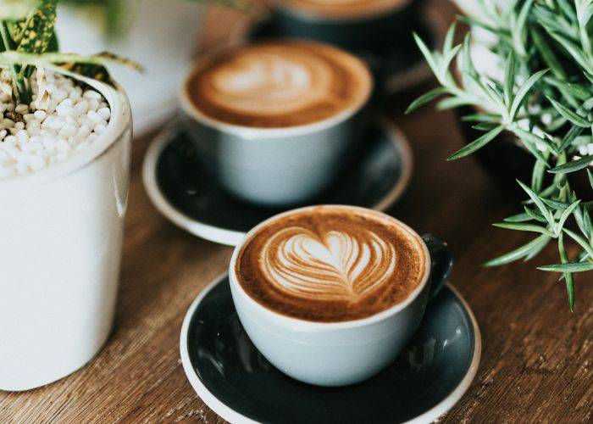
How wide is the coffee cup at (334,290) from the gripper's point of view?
Approximately 0.10 metres
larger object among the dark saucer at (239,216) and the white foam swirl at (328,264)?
The dark saucer
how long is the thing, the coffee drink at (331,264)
Approximately 0.09 metres
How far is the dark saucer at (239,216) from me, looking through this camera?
Approximately 0.58 metres
